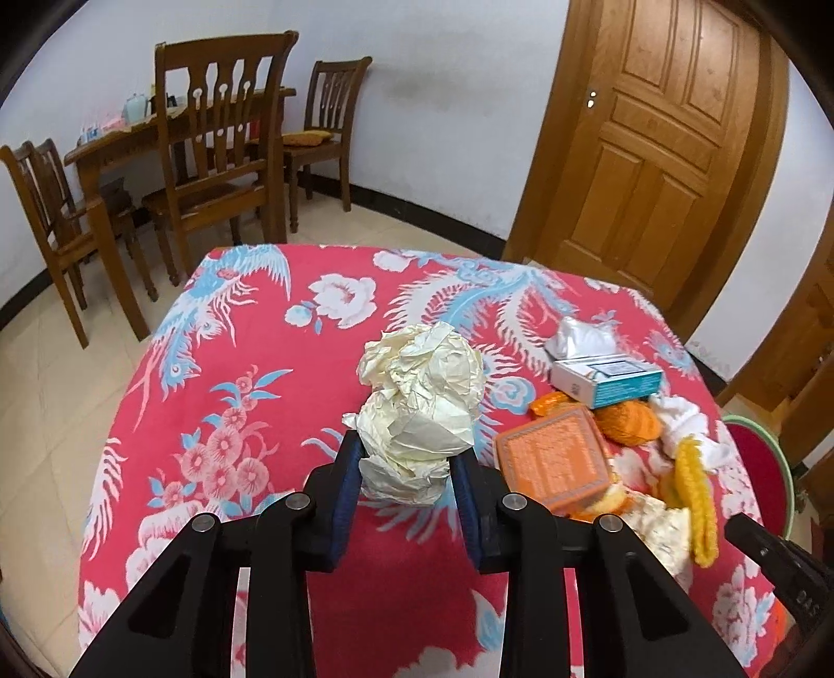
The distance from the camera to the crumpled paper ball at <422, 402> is 103 mm.
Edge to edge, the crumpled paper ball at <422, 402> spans 39 mm.
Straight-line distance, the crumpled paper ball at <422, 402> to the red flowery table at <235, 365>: 162 mm.
